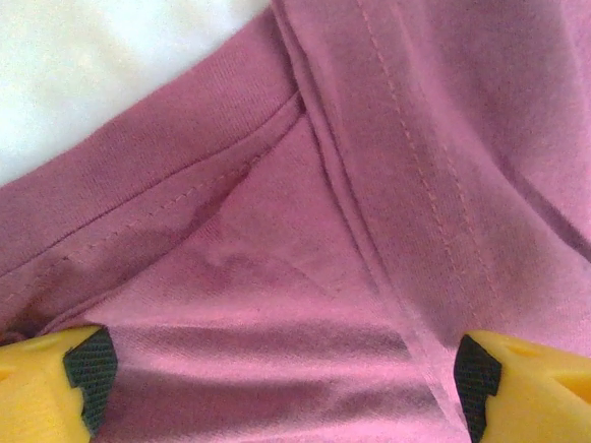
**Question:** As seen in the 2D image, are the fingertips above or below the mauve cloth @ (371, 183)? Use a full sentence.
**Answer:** In the 2D image, the fingertips are below the mauve cloth @ (371, 183).

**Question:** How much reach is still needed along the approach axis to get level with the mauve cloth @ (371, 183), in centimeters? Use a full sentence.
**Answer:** Ignoring sideways offset, the mauve cloth @ (371, 183) is ahead of the fingertips along the approach axis by 1.8 cm.

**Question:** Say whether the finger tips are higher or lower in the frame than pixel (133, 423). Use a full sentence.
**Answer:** In the frame, the finger tips appear higher than pixel (133, 423).

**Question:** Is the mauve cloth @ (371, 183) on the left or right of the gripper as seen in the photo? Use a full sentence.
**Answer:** To bring the tool in line with the mauve cloth @ (371, 183), nudge it right.

